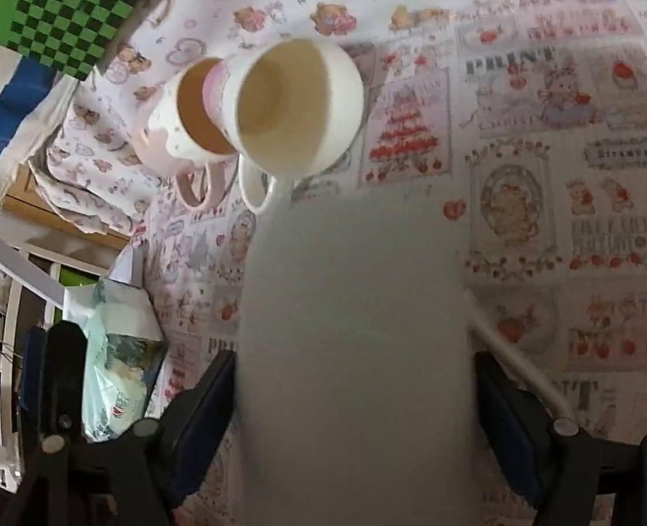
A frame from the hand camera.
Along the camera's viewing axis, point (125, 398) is 10 inches out.
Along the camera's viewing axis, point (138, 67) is 9 inches out.
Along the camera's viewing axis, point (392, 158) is 7 inches out.
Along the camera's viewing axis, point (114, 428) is 10 inches out.
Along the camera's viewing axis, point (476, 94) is 6 inches out.
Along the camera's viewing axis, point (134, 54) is 9 inches out.
